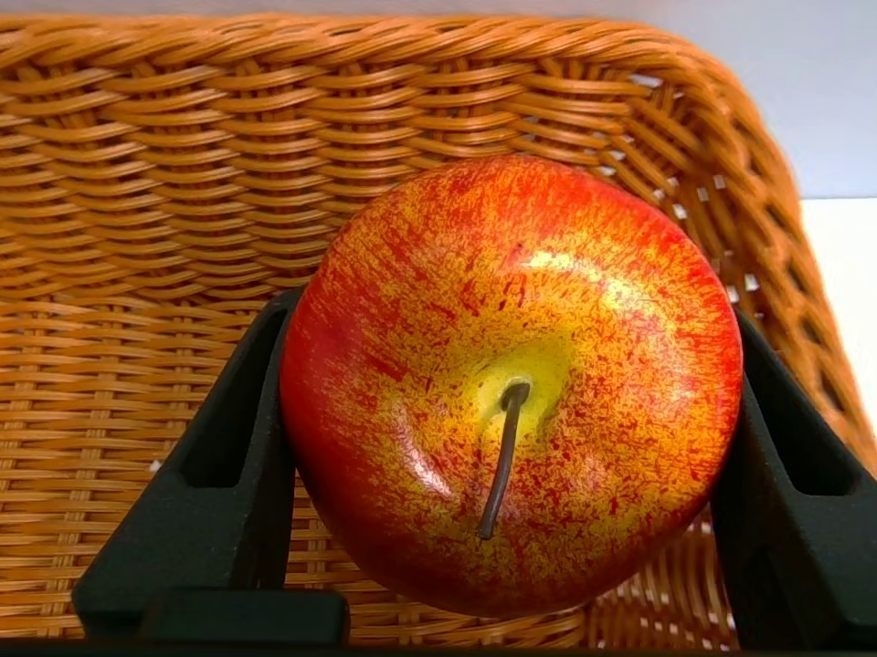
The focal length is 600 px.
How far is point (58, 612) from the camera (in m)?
0.16
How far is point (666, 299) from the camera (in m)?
0.09
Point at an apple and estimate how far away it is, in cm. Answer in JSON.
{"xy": [513, 361], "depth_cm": 8.4}
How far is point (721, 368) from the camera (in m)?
0.09
